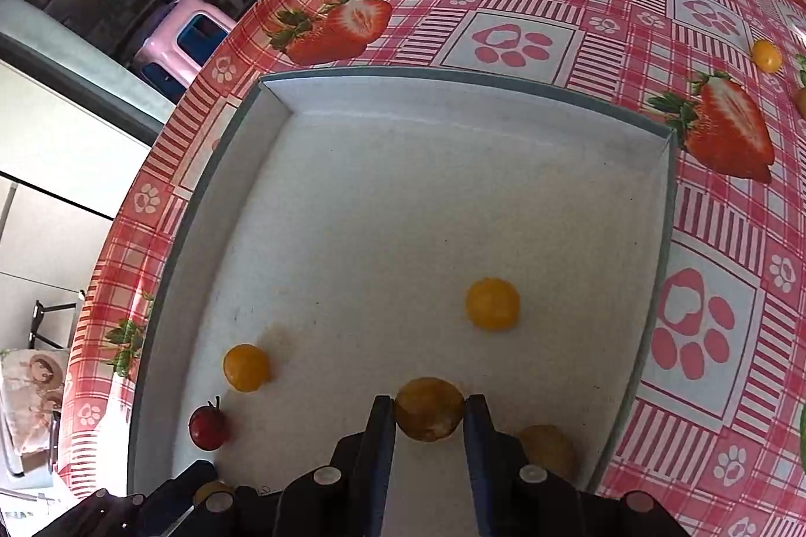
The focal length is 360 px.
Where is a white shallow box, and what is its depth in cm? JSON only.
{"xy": [352, 201], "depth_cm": 16.2}
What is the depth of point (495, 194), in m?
0.145
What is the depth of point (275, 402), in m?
0.156
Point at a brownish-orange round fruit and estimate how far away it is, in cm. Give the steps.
Pixel: (427, 404)
Opposite edges: (429, 377), (429, 441)
Span in pixels = 441 − 377 = 64 px
Physical span ≈ 2.1 cm
Depth = focal length × physical span ÷ span in pixels = 360 × 2.1 ÷ 64 = 11.8 cm
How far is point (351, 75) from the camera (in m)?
0.141
